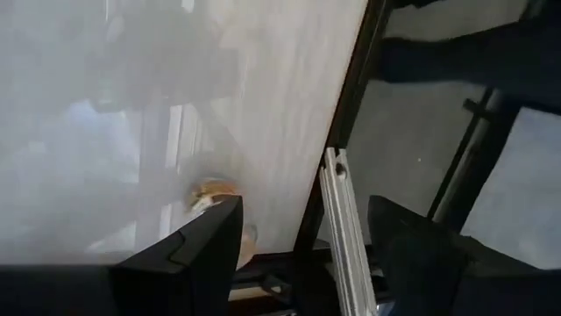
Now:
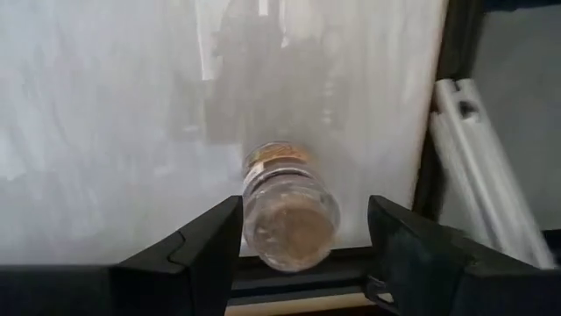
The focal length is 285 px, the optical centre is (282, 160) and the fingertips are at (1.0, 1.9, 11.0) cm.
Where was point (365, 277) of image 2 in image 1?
[264, 276]
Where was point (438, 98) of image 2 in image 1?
[325, 158]
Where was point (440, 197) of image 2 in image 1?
[317, 225]
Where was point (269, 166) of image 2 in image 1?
[216, 200]
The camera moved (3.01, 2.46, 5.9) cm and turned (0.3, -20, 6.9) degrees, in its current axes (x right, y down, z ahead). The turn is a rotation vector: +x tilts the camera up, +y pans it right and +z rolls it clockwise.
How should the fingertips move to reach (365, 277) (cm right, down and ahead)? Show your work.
Match in image 1: (264, 276)
Lens distortion: small
Corrected for the turn = (264, 276) rotated by (-0.3, 20, -6.9) degrees = (381, 279)
Shift in x = 381 - 365 = 16 px
Pixels from centre = 381 - 282 = 99 px
Depth = (focal length * move right - pixels from centre * move ahead) / shift = (285 * 3.01 - 99 * 5.9) / 16 = (857.85 - 584.1) / 16 = 273.75 / 16 = 17.1 cm
Right of the camera = (x - centre x) * depth / focal length = (365 - 282) * 17.1 / 285 = 5.0 cm
Down from the camera = (y - centre y) * depth / focal length = (277 - 160) * 17.1 / 285 = 7.0 cm
From the fingertips = (right, down, depth) - fingertips = (5.0, 7.0, 17.1) - (1.0, 1.9, 11.0) = (4.0, 5.1, 6.1) cm
Between the fingers? no
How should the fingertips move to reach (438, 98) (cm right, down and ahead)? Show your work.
Match in image 1: (325, 158)
Lens distortion: small
Corrected for the turn = (325, 158) rotated by (-0.3, 20, -6.9) degrees = (436, 147)
Shift in y = 147 - 98 = 49 px
Pixels from centre = 147 - 160 = -13 px
Depth = (focal length * move down - pixels from centre * move ahead) / shift = (285 * 2.46 - (-13) * 5.9) / 49 = (701.1 - (-76.7)) / 49 = 777.8 / 49 = 15.9 cm
Right of the camera = (x - centre x) * depth / focal length = (438 - 282) * 15.9 / 285 = 8.7 cm
Down from the camera = (y - centre y) * depth / focal length = (98 - 160) * 15.9 / 285 = -3.5 cm
From the fingertips = (right, down, depth) - fingertips = (8.7, -3.5, 15.9) - (1.0, 1.9, 11.0) = (7.7, -5.4, 4.9) cm
Between the fingers? no
